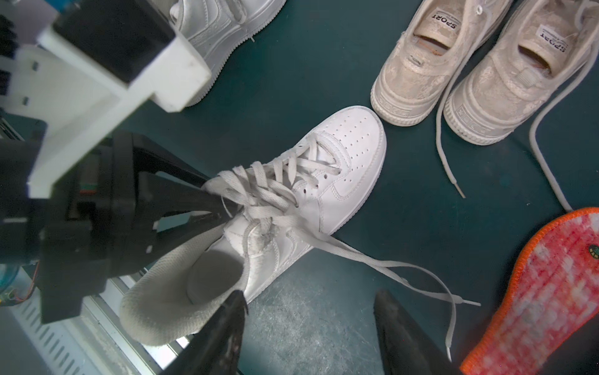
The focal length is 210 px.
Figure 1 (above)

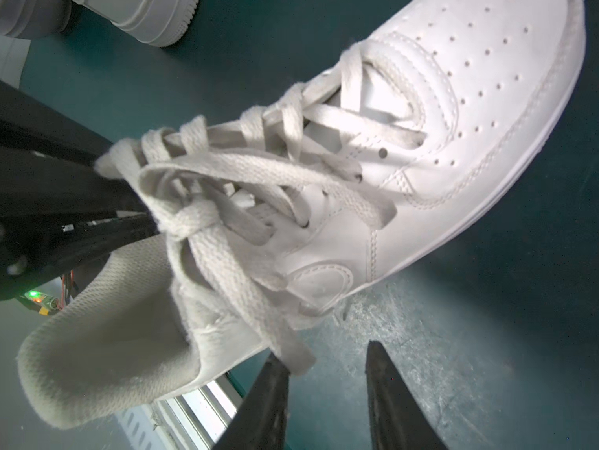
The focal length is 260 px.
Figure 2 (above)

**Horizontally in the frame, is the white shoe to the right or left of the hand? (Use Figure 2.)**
right

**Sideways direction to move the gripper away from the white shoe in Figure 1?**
left

